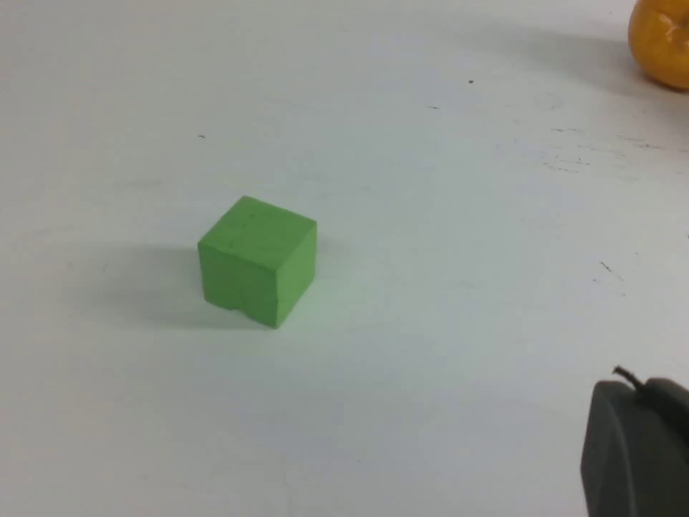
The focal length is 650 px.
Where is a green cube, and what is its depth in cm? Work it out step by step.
Location: (258, 246)
Edge pixels: (237, 309), (276, 207)
Span in pixels = sqrt((276 - 237)**2 + (309 - 207)**2) = 109 px
Physical span ~ 4.6 cm
Depth = focal length * physical span / span in pixels = 650 * 4.6 / 109 = 27.4 cm
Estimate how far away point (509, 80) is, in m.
0.456
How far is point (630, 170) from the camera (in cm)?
39.1
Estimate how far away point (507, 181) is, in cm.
36.8
